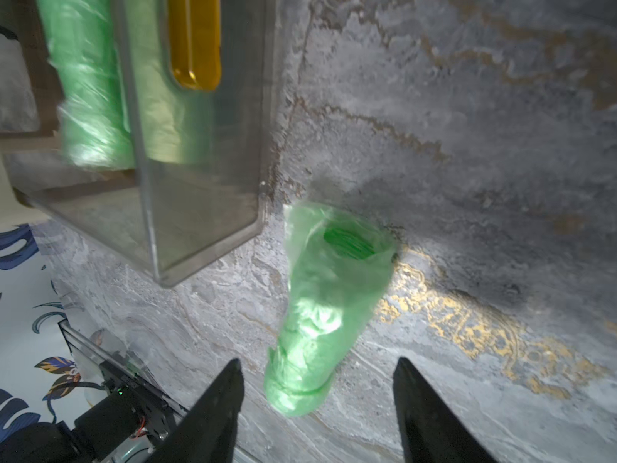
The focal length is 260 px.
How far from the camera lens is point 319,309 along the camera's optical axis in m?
0.111

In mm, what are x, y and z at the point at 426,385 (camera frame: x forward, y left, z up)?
(77, -36, -43)

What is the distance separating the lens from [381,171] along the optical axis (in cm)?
11.4

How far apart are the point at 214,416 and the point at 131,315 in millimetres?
331

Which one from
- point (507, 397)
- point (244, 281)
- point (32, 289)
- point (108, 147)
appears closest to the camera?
point (507, 397)

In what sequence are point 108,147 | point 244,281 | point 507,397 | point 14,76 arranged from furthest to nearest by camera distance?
point 14,76, point 244,281, point 108,147, point 507,397

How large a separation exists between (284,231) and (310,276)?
0.051m

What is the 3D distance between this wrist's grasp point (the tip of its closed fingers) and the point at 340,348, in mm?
26

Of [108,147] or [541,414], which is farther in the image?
[108,147]

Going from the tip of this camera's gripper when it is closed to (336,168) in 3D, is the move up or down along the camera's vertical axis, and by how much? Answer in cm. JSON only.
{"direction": "up", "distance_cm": 7.8}

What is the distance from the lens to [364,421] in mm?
165

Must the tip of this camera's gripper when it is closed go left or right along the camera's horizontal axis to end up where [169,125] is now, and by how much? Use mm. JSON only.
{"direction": "left", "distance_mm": 53}

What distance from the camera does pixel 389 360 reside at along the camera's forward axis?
0.141 m

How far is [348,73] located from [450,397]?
152mm

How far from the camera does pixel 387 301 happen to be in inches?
5.15

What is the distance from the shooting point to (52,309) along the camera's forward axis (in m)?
0.552

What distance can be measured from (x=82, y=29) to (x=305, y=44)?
11.1cm

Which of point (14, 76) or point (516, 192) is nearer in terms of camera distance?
point (516, 192)

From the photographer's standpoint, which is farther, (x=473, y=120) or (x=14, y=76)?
(x=14, y=76)

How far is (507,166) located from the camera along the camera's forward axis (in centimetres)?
8.8

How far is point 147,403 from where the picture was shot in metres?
0.368

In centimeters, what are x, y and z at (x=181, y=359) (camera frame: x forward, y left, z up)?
(29.3, 13.8, -13.0)

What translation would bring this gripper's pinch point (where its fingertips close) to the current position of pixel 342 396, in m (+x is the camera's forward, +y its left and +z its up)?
(0.074, -0.017, -0.051)

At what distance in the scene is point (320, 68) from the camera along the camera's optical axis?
11.5 centimetres

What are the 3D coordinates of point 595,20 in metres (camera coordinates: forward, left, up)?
(0.068, -0.081, 0.056)

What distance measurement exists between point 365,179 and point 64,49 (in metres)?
0.161
